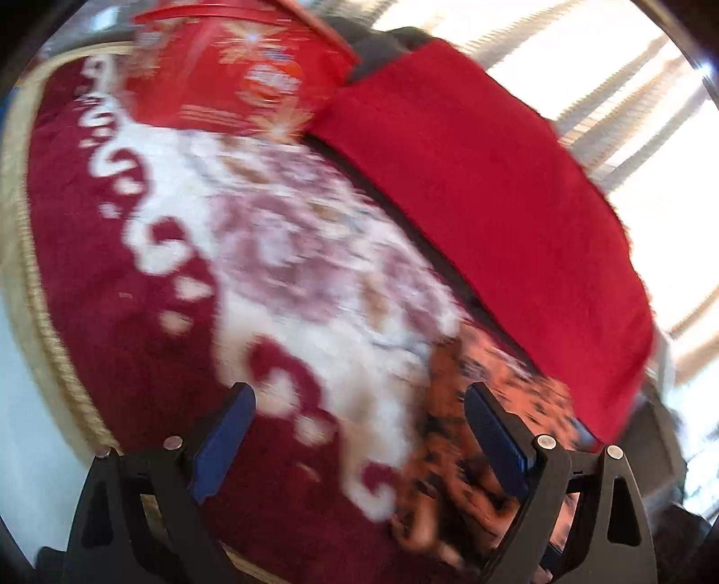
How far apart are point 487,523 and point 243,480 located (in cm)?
14.5

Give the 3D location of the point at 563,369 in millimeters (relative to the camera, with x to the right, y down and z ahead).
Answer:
(482, 146, 510)

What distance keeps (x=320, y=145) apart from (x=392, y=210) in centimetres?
20.0

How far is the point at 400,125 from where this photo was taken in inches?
18.77

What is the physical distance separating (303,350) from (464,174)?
19.86 inches

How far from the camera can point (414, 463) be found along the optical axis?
0.605 feet

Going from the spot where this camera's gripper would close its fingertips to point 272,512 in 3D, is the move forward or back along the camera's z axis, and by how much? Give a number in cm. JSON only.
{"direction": "back", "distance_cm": 2.2}

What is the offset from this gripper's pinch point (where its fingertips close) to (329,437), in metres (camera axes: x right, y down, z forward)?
(-0.018, 0.043, 0.022)

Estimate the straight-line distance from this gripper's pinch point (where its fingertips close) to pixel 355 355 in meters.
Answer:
0.07

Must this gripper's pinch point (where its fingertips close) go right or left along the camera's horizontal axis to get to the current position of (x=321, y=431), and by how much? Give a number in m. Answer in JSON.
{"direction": "left", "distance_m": 0.022}

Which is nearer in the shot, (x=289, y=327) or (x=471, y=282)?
(x=289, y=327)

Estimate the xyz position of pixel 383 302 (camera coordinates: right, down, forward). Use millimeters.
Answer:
(22, -5, 260)

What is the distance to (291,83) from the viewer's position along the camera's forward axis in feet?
0.91

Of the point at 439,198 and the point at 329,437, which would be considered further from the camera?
the point at 439,198

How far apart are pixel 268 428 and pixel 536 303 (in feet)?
1.88

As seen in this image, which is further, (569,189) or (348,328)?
(569,189)

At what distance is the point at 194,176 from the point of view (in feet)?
0.60

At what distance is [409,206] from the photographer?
48.6 cm

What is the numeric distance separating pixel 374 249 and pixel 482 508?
26.7cm

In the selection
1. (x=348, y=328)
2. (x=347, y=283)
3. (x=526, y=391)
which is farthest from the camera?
(x=526, y=391)

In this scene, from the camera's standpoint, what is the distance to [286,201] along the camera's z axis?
0.827ft

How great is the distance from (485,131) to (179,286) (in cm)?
65.1

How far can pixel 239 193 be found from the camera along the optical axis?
8.27 inches

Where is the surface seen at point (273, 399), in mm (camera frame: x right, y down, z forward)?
(-47, 50, 140)

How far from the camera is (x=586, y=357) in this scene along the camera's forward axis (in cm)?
51.3

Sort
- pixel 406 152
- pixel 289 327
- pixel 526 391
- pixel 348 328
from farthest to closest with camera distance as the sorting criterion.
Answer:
pixel 406 152 → pixel 526 391 → pixel 348 328 → pixel 289 327

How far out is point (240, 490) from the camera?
105mm
